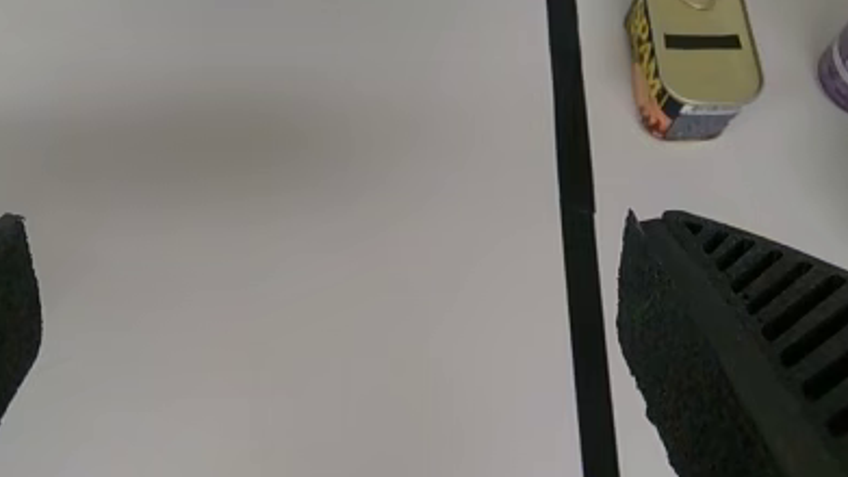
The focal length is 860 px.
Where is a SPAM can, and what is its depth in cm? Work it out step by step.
Position in the image: (695, 53)
Endpoints: (632, 52), (752, 38)
Span in the image = √((752 − 632)² + (52 − 38)²) = 121 px
Real span ≈ 6.5 cm
Depth = focal length × real span ÷ span in the image = 860 × 6.5 ÷ 121 = 46.2 cm
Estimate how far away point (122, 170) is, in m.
0.478
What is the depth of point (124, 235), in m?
0.462
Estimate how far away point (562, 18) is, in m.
0.526
